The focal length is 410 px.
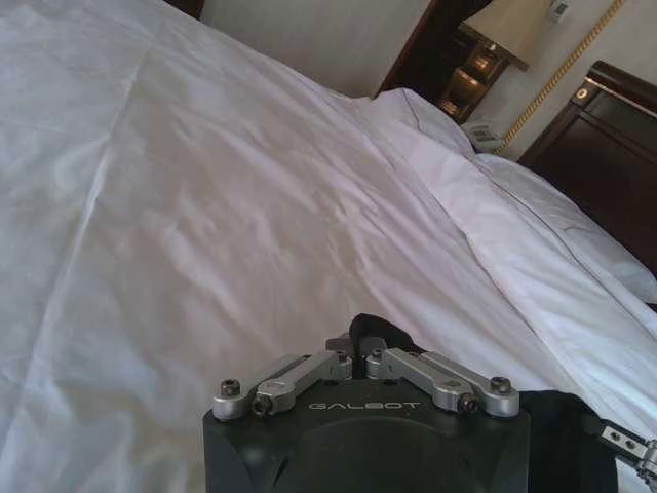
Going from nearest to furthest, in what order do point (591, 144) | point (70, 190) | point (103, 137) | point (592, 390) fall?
point (70, 190) → point (103, 137) → point (592, 390) → point (591, 144)

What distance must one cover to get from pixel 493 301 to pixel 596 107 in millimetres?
1564

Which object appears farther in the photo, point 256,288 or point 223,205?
point 223,205

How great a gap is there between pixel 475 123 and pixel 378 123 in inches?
42.72

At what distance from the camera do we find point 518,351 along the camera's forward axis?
0.664m

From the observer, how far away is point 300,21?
2.991 metres

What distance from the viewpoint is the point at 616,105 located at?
5.662ft

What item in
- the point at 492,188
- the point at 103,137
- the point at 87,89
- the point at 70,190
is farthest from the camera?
the point at 492,188

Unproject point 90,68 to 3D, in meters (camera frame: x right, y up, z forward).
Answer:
(-0.382, 0.293, 0.639)

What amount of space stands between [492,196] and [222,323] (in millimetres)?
715

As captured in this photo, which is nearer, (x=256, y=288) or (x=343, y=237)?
(x=256, y=288)

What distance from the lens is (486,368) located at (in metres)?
0.589

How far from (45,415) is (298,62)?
329.4cm

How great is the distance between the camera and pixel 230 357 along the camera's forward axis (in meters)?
0.387

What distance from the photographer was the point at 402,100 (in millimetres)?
1293

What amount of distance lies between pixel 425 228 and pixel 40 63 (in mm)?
709

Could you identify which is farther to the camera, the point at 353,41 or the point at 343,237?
the point at 353,41

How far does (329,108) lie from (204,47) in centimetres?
37.1

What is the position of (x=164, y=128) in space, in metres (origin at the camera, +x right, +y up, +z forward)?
(-0.256, 0.191, 0.622)

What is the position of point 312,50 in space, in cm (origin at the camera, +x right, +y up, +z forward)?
(-14.1, 157.7, 315.3)

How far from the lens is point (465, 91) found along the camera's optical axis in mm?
2226

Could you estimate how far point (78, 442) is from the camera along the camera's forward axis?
27.4 centimetres

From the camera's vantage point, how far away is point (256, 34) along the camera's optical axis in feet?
9.753
